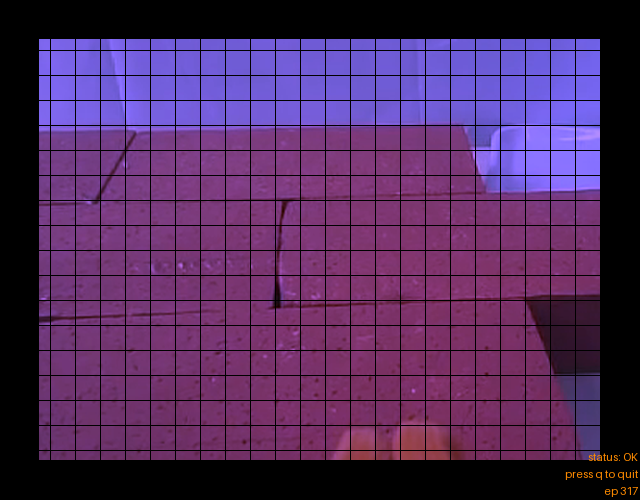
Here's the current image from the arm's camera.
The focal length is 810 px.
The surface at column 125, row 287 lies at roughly 42.3 cm from the camera.
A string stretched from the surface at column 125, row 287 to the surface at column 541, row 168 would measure 36.3 cm.
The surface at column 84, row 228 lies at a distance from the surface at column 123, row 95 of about 25.8 cm.
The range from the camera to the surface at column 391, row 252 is 44.0 cm.
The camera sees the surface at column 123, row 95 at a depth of 70.9 cm.
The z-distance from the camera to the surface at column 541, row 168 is 64.3 cm.
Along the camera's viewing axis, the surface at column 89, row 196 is 51.4 cm out.
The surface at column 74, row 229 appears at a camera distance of 47.9 cm.
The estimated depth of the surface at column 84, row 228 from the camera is 48.0 cm.
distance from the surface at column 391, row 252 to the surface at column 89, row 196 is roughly 19.5 cm
